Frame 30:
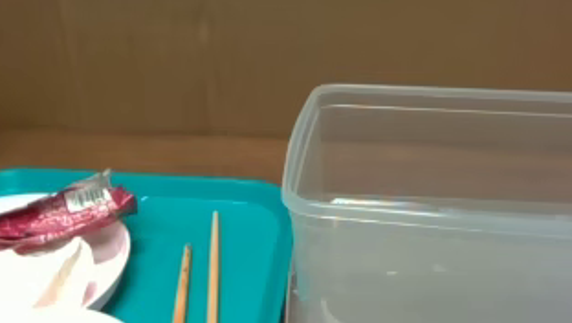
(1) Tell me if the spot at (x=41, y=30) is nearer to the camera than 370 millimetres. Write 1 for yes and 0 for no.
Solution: 0
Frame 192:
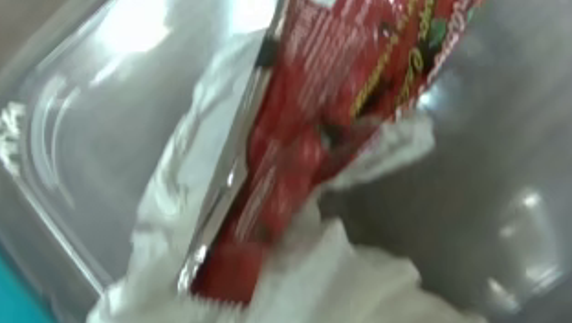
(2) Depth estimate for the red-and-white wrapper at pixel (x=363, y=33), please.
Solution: 154 millimetres
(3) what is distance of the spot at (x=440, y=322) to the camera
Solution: 173 millimetres
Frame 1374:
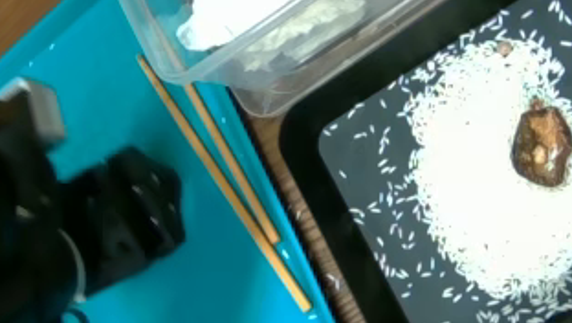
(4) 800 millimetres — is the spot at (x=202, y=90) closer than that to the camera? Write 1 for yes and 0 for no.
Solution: 1
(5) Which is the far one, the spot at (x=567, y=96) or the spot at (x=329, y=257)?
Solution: the spot at (x=329, y=257)
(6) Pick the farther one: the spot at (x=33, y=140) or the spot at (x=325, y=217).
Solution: the spot at (x=325, y=217)
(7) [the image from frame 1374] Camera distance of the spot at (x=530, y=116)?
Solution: 339 millimetres
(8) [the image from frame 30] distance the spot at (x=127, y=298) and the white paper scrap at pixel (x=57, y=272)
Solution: 48 millimetres
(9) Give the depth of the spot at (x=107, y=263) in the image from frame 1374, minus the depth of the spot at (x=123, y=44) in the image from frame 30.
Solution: -278 millimetres
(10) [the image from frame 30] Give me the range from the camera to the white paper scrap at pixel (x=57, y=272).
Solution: 379 millimetres
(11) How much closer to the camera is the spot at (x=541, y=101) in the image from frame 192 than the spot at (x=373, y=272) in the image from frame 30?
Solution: 135 millimetres
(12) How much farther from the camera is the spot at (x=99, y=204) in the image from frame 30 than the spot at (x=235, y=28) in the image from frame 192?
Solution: 234 millimetres
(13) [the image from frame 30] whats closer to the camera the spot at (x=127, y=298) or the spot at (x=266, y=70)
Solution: the spot at (x=127, y=298)
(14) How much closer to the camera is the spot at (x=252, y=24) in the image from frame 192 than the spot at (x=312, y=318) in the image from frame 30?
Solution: 154 millimetres
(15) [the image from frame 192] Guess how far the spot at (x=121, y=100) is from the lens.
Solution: 200 millimetres
